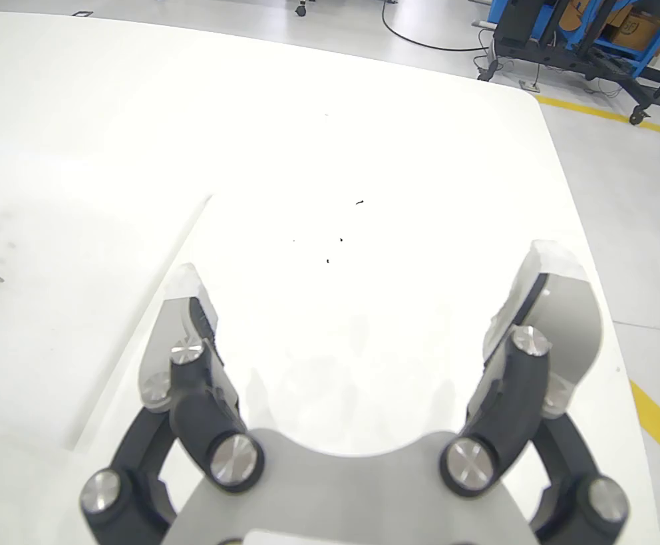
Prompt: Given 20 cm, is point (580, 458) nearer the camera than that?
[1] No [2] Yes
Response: [2] Yes

